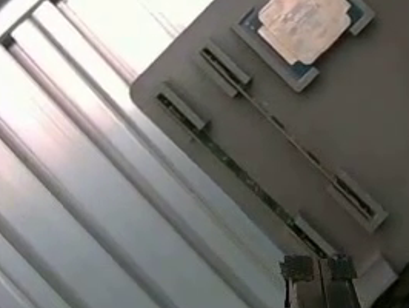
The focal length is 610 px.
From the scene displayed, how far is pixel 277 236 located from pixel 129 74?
0.133m

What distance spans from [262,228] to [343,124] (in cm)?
8.0

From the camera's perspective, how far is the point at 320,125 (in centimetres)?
35.7

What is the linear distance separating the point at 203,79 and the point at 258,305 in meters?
0.143

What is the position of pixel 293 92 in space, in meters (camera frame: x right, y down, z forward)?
(0.053, -0.036, 0.357)

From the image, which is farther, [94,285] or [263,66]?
[94,285]

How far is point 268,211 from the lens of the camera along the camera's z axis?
1.135 feet

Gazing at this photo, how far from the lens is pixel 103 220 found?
388mm

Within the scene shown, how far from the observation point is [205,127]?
365mm

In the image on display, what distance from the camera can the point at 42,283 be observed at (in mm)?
396

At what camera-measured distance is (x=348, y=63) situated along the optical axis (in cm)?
35.2

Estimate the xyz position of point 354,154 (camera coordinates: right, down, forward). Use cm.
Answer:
(9.0, 0.1, 35.7)

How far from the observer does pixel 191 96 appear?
14.34 inches

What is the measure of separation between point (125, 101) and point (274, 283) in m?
0.145

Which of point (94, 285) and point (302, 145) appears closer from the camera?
point (302, 145)

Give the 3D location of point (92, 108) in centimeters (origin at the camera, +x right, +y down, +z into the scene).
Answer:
(-6.7, -2.9, 38.2)

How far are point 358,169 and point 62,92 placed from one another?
0.187 meters

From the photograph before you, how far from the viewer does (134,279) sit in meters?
0.389

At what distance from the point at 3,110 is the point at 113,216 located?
94 millimetres

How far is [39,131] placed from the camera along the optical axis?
0.387m
